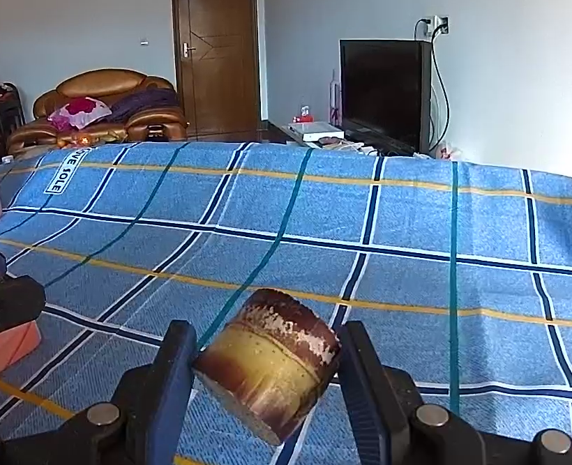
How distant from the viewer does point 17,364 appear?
0.230 meters

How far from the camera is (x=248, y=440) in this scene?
194 millimetres

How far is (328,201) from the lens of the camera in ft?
1.351

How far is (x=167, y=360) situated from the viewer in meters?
0.097

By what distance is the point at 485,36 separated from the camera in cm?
129.3

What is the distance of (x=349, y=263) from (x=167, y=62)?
4231mm

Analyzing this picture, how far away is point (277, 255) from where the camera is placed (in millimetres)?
368

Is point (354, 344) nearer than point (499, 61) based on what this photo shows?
Yes

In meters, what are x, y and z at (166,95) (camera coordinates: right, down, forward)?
(-1.042, -1.205, 3.527)

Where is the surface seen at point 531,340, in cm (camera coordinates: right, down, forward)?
(16.4, 7.3, 24.7)

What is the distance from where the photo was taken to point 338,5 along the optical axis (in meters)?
2.412

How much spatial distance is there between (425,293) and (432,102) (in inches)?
60.72

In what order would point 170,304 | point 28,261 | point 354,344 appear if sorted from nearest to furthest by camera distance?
1. point 354,344
2. point 170,304
3. point 28,261

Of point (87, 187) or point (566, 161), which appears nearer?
point (87, 187)

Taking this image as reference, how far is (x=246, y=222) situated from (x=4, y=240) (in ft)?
0.900

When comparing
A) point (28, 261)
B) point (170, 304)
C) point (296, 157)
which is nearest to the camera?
point (170, 304)

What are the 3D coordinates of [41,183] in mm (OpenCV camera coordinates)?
(-327, -64, 507)

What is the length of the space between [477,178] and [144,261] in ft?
1.066

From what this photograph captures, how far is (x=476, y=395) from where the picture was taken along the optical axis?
0.674 ft

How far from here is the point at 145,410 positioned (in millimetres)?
79

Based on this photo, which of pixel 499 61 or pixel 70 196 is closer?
pixel 70 196

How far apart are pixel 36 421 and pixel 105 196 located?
0.322 metres

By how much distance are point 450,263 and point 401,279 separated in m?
0.053
